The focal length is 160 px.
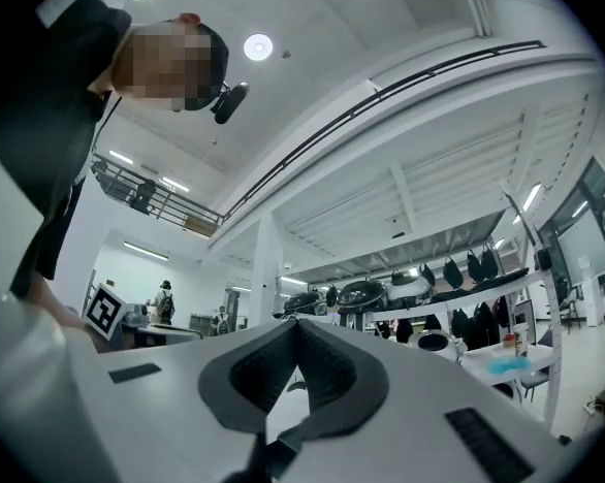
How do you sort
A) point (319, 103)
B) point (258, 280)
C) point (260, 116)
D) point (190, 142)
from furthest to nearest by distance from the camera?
point (190, 142) → point (260, 116) → point (319, 103) → point (258, 280)

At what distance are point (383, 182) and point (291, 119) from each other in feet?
10.146

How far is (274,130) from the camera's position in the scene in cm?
367.7

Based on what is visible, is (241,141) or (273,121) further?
(241,141)

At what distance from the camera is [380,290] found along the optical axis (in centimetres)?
95.3

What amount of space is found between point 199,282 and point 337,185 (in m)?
4.688

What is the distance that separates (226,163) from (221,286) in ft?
13.334

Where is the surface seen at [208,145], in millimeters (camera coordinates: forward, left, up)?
(3968, 2898, 3005)

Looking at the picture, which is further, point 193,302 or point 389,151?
point 193,302

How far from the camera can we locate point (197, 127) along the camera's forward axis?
3407mm

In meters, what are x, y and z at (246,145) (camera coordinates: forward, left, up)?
(4.074, 1.648, 2.864)

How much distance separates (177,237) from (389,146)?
4.197 metres

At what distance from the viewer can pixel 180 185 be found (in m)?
5.067

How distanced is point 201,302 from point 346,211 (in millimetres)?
4613

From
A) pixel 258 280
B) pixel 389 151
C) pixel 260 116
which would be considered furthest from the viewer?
pixel 260 116

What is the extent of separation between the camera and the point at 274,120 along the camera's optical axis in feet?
11.233

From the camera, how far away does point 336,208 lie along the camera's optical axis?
226.2 cm

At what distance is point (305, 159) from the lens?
1617 millimetres

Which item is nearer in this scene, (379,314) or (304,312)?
(379,314)

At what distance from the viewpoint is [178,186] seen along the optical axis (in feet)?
16.419

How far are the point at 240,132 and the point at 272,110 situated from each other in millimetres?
1128

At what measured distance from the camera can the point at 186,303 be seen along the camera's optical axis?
3.632m

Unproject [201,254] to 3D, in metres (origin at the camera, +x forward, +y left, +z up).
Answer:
(3.584, 2.573, -0.321)
